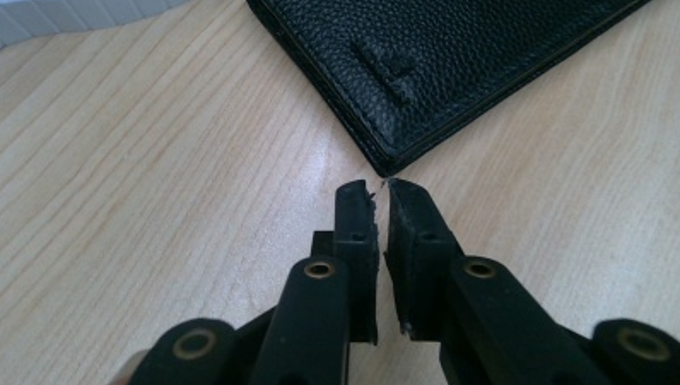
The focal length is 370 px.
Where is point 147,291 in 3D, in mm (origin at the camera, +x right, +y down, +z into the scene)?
(-58, 30, 111)

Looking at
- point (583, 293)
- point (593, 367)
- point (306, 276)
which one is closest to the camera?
point (593, 367)

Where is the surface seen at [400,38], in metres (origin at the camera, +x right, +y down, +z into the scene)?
(0.020, -0.052, 0.123)

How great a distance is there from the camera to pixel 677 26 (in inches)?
5.81

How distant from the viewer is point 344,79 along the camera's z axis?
0.383 ft

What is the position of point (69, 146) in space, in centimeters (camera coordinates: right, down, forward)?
(-9.1, -1.6, 12.3)

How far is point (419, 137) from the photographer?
11.3cm

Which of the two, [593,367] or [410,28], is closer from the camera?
[593,367]

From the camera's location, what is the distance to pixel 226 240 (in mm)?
116

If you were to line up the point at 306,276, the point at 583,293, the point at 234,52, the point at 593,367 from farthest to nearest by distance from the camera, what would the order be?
1. the point at 234,52
2. the point at 583,293
3. the point at 306,276
4. the point at 593,367

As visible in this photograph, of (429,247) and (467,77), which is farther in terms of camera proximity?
(467,77)

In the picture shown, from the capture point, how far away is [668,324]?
113mm

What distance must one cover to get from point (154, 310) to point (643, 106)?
0.597 ft

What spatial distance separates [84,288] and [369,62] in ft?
0.368

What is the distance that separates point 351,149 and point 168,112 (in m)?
0.065

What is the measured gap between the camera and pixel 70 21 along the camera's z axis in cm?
13.3

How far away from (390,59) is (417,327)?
8.3 centimetres

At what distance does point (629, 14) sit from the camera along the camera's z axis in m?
0.148

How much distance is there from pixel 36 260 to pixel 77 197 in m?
0.022

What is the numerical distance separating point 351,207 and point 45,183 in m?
0.104

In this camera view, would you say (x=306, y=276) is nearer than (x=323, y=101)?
Yes

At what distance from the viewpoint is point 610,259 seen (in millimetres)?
118

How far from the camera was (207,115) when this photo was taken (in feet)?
0.422
